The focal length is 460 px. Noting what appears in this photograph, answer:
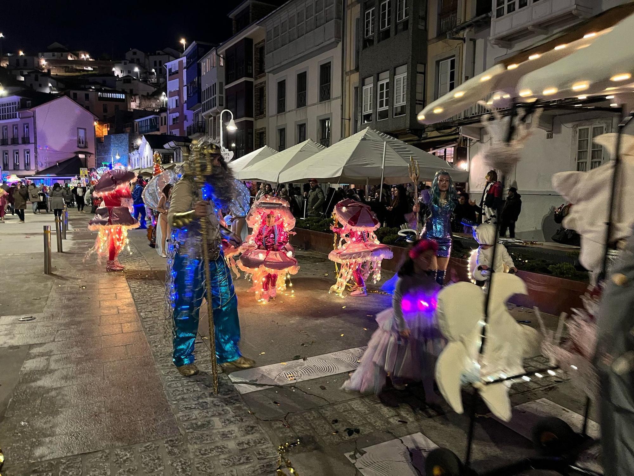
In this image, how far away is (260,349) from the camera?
5.11 meters

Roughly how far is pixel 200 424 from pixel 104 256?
9.24 m

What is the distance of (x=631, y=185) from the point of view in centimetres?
324

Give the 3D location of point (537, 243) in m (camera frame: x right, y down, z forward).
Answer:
(5.64, 0.14, 11.79)

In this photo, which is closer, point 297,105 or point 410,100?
point 410,100

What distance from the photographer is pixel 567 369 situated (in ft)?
8.30

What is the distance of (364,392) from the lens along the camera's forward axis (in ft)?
13.3

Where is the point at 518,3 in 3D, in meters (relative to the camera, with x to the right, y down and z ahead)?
(6.00, -6.98, 13.70)

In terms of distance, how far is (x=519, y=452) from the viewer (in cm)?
319

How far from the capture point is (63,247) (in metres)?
13.1

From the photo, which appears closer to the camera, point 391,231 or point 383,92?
point 391,231

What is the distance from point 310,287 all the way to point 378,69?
15.4 metres

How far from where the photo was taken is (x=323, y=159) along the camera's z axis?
944cm

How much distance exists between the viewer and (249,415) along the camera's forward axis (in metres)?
3.62

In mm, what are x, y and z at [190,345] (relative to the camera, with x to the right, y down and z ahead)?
(-1226, 1033, 4441)

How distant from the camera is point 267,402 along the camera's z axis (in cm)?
385

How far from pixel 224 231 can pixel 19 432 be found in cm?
232

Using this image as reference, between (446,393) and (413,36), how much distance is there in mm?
18777

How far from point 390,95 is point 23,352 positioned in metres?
18.0

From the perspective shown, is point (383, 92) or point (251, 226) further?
point (383, 92)

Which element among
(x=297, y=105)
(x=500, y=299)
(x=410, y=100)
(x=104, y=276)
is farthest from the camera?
(x=297, y=105)

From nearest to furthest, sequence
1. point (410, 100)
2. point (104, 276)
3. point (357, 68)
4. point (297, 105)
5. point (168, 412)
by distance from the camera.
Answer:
1. point (168, 412)
2. point (104, 276)
3. point (410, 100)
4. point (357, 68)
5. point (297, 105)

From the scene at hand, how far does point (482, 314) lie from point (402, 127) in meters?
17.4
